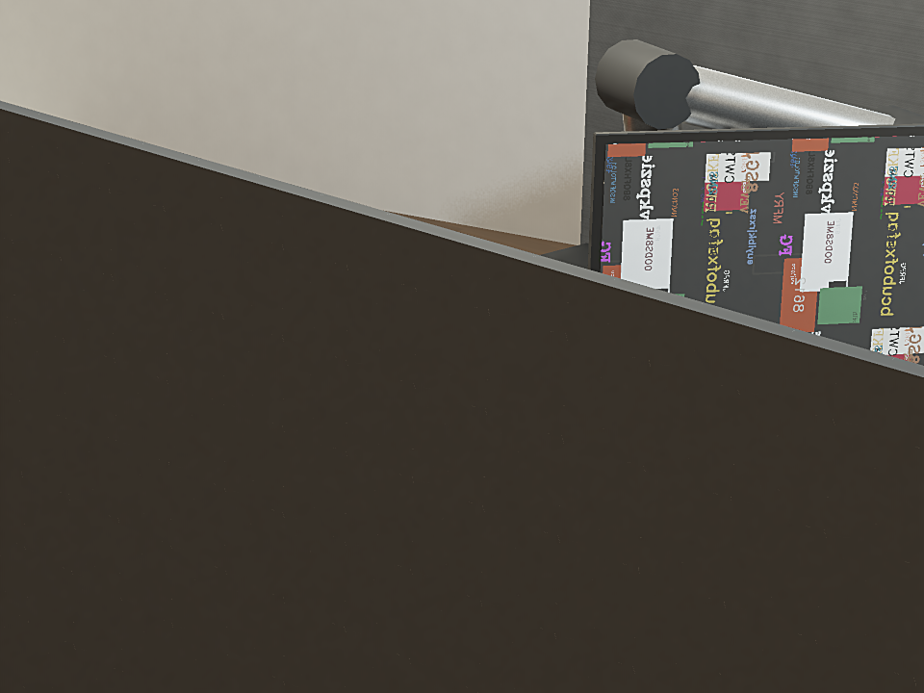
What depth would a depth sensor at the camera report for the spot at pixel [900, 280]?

1.98 metres

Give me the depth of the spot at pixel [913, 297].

1.99 metres

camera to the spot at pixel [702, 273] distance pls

1.94 metres

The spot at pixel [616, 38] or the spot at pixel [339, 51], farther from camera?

the spot at pixel [339, 51]

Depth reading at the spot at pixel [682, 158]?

1.90 metres

